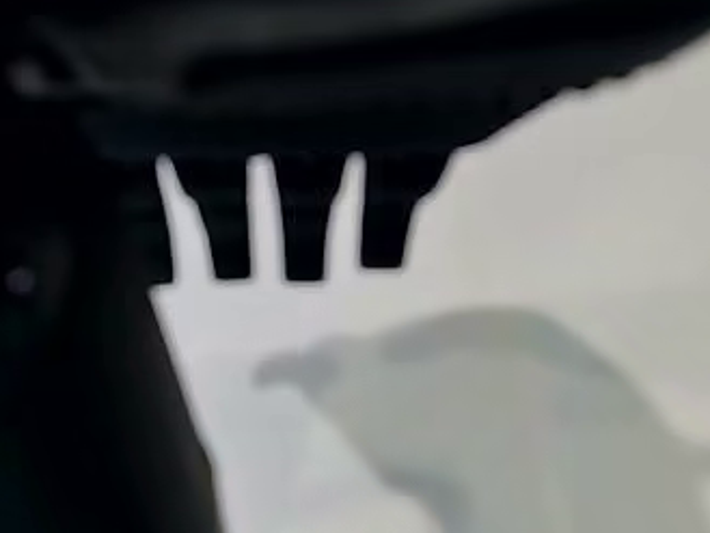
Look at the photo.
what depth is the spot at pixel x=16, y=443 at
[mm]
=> 69
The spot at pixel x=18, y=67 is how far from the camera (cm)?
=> 6
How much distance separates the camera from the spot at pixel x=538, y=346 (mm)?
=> 227
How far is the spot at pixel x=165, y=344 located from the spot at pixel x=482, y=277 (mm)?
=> 171
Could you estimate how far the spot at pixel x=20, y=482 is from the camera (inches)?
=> 3
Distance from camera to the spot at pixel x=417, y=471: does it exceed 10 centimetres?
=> yes
